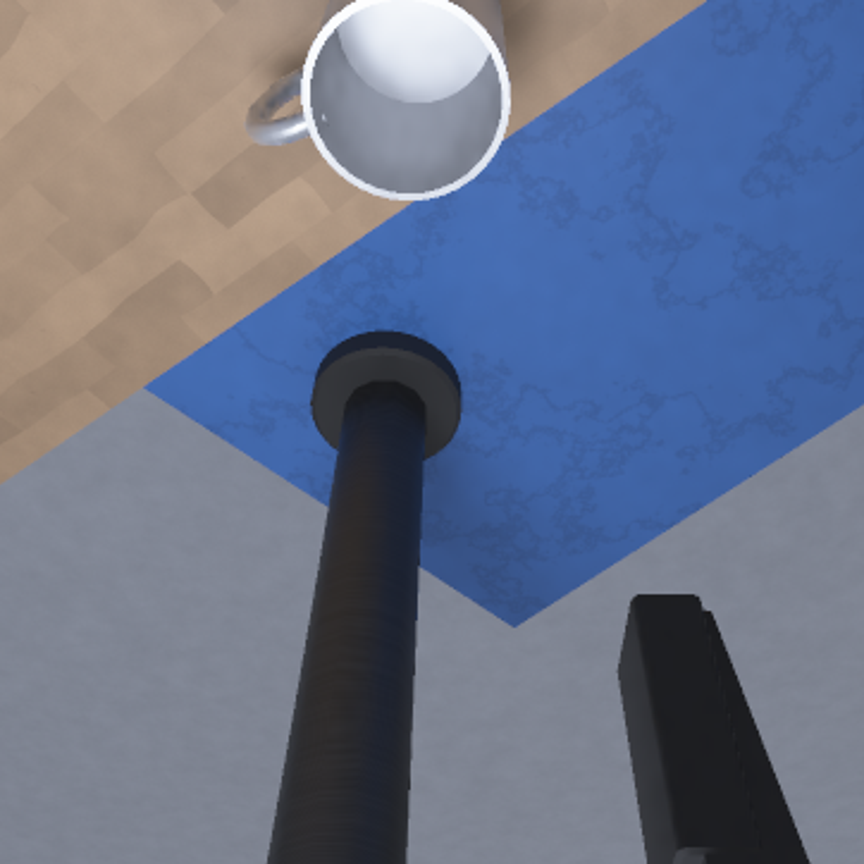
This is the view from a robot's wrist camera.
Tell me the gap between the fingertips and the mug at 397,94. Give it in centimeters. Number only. 39.6
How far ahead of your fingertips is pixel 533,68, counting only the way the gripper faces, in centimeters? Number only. 39.3
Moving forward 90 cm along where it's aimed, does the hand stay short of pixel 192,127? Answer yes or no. No
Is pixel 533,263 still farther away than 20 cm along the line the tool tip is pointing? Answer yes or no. Yes
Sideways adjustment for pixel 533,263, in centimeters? 6.3 right
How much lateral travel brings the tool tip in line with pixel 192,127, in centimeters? 11.1 left
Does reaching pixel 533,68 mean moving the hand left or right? right
